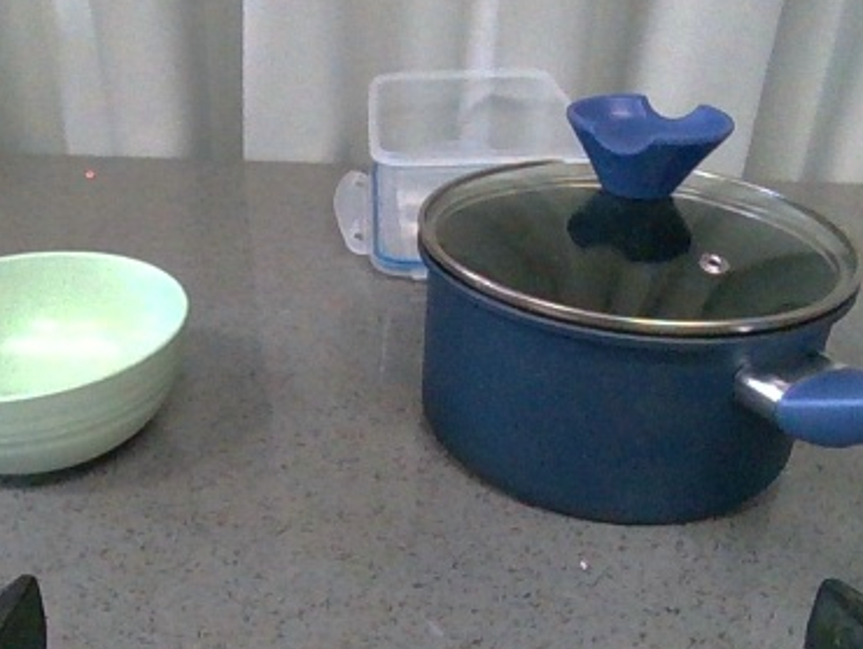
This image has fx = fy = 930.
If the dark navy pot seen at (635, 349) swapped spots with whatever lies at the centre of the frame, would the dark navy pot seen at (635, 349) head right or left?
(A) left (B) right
A
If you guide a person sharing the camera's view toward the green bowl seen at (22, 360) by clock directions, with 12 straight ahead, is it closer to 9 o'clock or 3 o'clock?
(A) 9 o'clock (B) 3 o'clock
A
